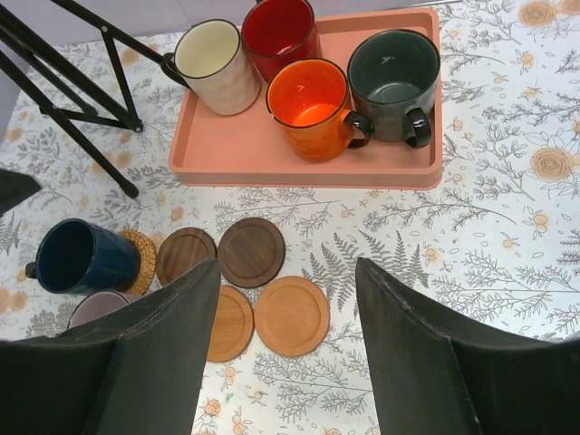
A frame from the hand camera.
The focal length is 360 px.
Question: Does dragging the dark green cup near column 393, row 68 leftward take it away from the middle of the image?
Answer: no

Question: Sorting the orange cup near column 309, row 104 and the red cup near column 281, row 36 by pixel row counted from the top, largest first, which ends up first in the list: the red cup near column 281, row 36 or the orange cup near column 309, row 104?
Answer: the orange cup

